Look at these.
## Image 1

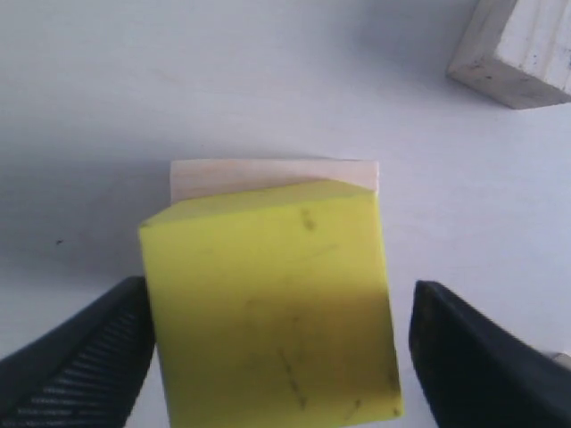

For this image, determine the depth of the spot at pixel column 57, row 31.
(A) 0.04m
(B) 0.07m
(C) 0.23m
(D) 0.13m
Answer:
C
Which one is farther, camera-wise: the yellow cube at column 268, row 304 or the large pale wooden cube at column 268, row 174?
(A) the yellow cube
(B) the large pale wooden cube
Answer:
B
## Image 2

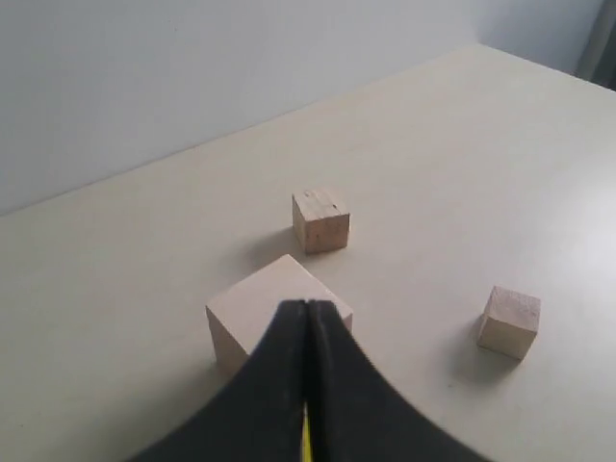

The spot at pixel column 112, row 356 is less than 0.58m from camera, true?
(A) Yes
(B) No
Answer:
A
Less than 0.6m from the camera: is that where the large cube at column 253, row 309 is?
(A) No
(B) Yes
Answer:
B
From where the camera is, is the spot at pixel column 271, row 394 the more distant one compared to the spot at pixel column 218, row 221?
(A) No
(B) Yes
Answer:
A
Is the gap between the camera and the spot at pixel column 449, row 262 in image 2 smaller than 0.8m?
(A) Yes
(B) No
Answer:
A
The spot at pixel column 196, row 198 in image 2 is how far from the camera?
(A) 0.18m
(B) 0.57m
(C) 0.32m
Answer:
B
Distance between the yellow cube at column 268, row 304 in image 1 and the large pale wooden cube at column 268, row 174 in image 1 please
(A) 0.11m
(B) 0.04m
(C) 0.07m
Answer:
C
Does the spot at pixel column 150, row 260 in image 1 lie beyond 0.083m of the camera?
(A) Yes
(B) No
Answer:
A
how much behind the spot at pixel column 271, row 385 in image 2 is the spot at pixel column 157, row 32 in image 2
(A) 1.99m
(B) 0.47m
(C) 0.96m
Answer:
B
